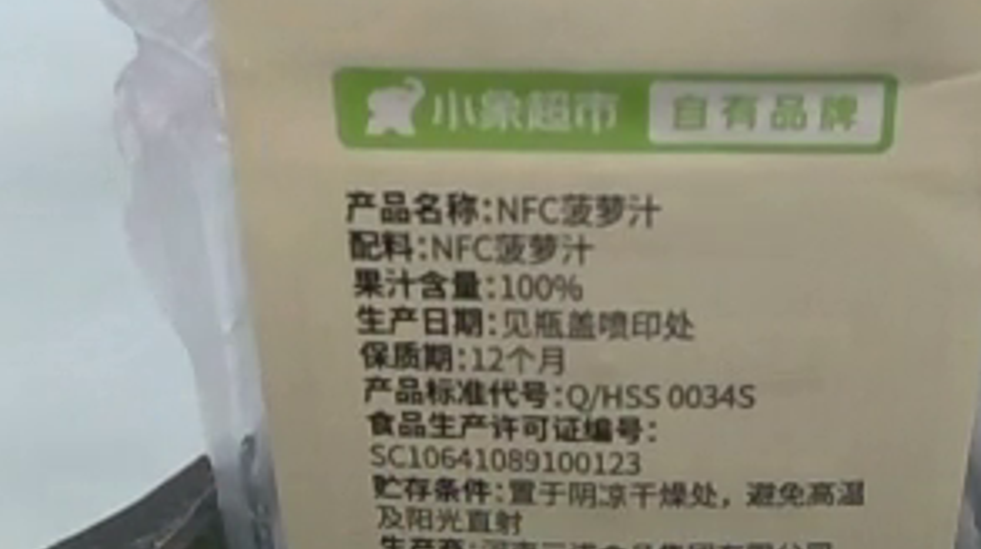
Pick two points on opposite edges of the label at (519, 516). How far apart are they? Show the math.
Real size ≈ 5.2 cm
Edges: (284, 514), (956, 521)
Size in the image = sqrt((956 - 284)^2 + (521 - 514)^2) = 672 px
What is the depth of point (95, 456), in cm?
53.7
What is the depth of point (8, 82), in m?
0.66
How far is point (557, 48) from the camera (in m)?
0.09
